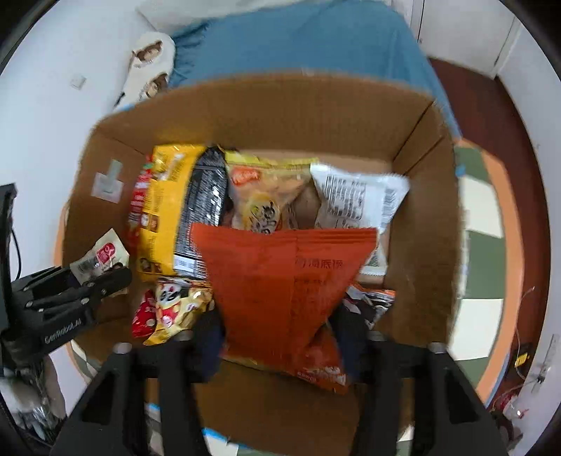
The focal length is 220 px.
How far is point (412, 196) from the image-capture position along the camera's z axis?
150mm

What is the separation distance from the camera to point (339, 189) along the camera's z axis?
158 mm

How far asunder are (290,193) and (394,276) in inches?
4.60

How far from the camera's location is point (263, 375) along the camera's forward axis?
192 mm

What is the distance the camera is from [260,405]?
0.144 m

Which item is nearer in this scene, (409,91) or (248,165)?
(409,91)

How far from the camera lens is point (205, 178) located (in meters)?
0.193

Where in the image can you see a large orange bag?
[280,280]

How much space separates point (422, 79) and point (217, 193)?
0.818 meters

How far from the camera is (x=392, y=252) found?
18.0 cm

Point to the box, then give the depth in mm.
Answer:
(280, 105), 143 mm

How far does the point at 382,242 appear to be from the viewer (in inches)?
7.41

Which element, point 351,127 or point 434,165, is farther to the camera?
point 351,127

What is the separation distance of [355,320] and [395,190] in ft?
0.383

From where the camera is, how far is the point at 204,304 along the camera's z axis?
0.601 ft

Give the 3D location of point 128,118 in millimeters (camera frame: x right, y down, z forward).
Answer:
(-154, -125, 158)

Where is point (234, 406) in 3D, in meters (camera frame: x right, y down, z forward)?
(-0.036, 0.140, 0.137)

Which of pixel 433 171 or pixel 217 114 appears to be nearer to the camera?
pixel 433 171

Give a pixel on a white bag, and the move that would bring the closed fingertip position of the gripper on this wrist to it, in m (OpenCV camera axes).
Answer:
(357, 196), offset (0.060, -0.069, 0.026)

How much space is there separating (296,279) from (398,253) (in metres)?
0.130
